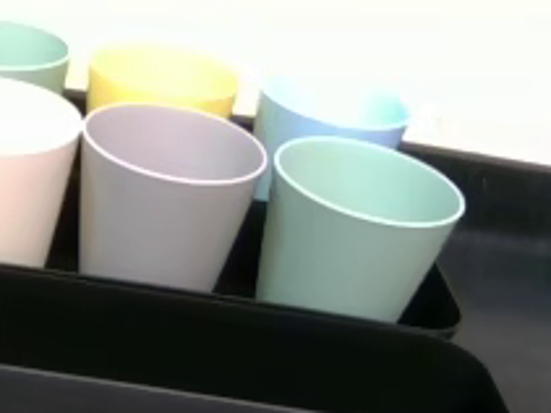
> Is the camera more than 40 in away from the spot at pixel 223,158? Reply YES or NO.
NO
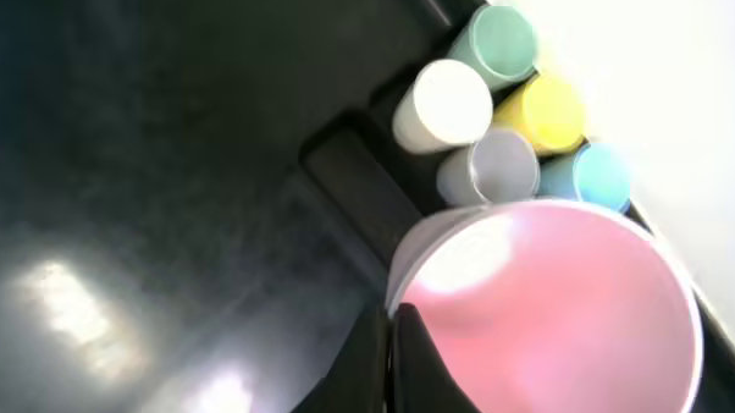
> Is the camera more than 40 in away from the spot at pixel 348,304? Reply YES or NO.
NO
